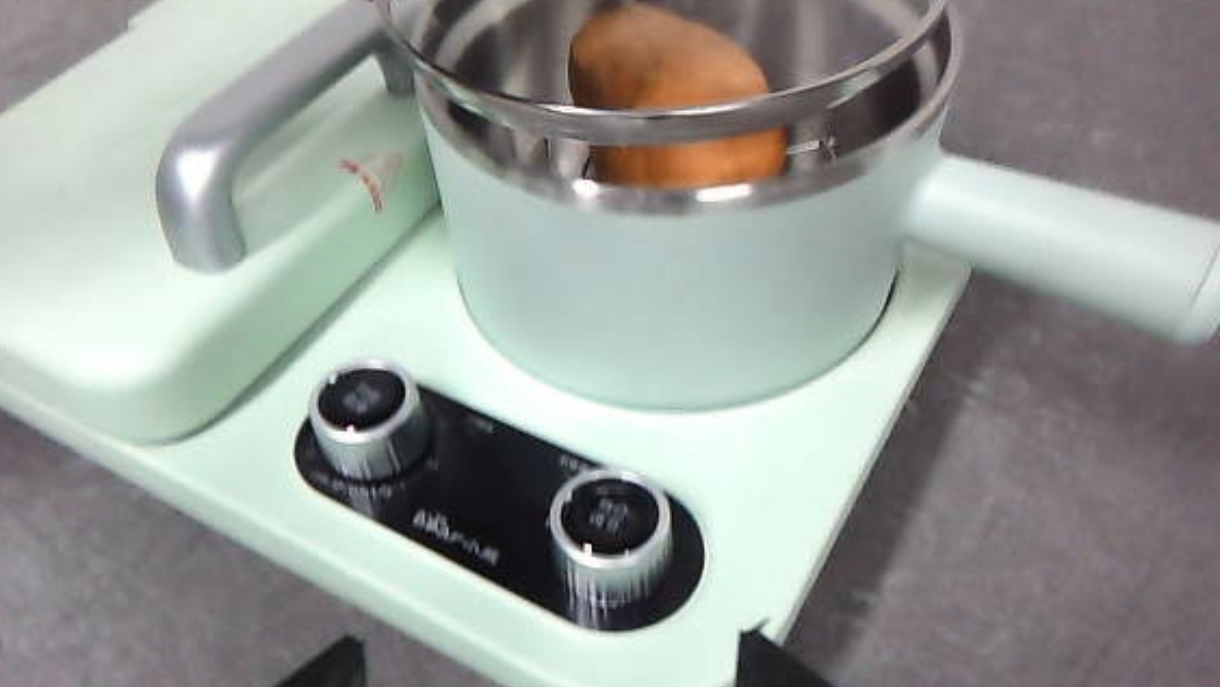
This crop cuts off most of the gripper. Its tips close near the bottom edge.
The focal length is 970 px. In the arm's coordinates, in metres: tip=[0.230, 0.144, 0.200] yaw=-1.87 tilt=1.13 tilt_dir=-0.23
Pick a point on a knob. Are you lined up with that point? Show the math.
Knob: at (369, 423)
Going straight down, the gripper lands: below the picture
Error right in the picture ≈ -0.065 m
Error up in the picture ≈ 0.137 m
Picture right, in the arm's axes = (cos(yaw), sin(yaw)) = (cos(-1.87), sin(-1.87)) = (-0.295, -0.956)
Picture up, in the arm's axes = (-sin(yaw), cos(yaw)) = (0.956, -0.295)
Move = error right × picture right + error up × picture up = -0.065 × (-0.295, -0.956) + 0.137 × (0.956, -0.295) = (0.150, 0.022) m
Target = tip + move = (0.230, 0.144) + (0.150, 0.022) = (0.380, 0.166) m
Length of the move = √(0.150² + 0.022²) = 0.152 m
Lined up (within 0.02 m)? 0.152 ≥ 0.02, so no
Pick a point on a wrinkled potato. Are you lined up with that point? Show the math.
Wrinkled potato: at (640, 55)
Going straight down, the gripper lands: below the picture
Error right in the picture ≈ 0.023 m
Error up in the picture ≈ 0.215 m
Picture right, in the arm's axes = (cos(yaw), sin(yaw)) = (cos(-1.87), sin(-1.87)) = (-0.295, -0.956)
Picture up, in the arm's axes = (-sin(yaw), cos(yaw)) = (0.956, -0.295)
Move = error right × picture right + error up × picture up = 0.023 × (-0.295, -0.956) + 0.215 × (0.956, -0.295) = (0.199, -0.085) m
Target = tip + move = (0.230, 0.144) + (0.199, -0.085) = (0.429, 0.059) m
Length of the move = √(0.199² + (-0.085)²) = 0.216 m
Lined up (within 0.02 m)? 0.216 ≥ 0.02, so no
